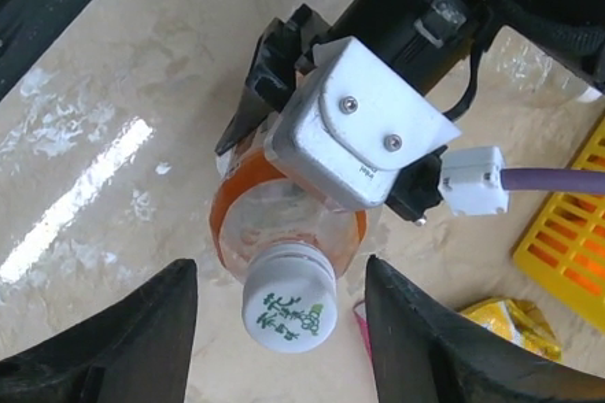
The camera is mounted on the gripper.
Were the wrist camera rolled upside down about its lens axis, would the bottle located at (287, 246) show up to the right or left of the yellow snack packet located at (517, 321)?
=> right
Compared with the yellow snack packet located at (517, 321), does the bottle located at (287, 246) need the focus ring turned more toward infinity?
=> no
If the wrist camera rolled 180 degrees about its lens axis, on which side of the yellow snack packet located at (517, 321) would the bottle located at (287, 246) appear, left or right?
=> right
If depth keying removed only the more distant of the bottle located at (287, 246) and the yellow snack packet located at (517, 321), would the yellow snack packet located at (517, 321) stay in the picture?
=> no
